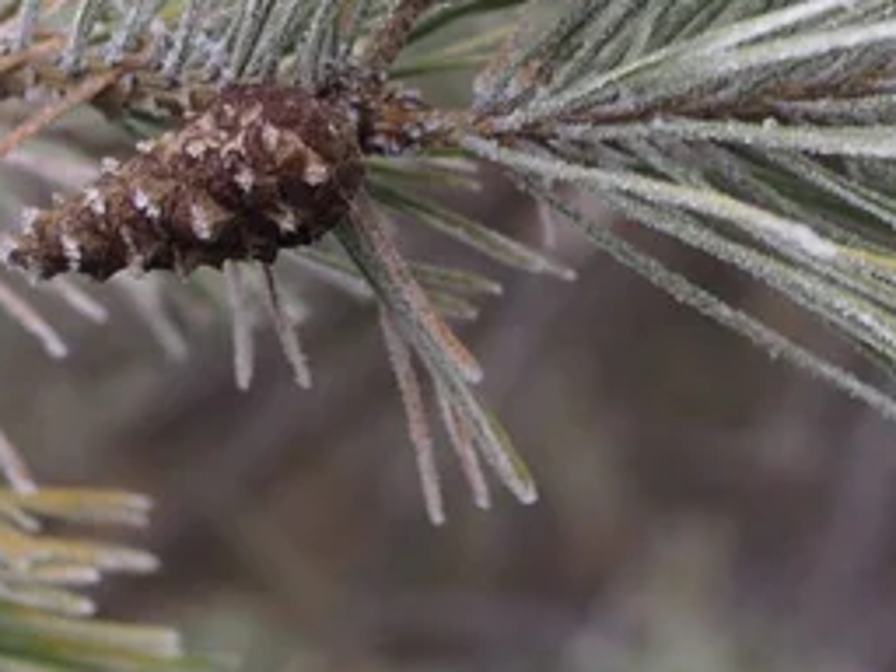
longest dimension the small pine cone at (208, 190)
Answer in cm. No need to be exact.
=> about 4 centimeters
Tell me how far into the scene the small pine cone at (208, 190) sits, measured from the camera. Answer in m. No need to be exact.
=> about 0.37 meters
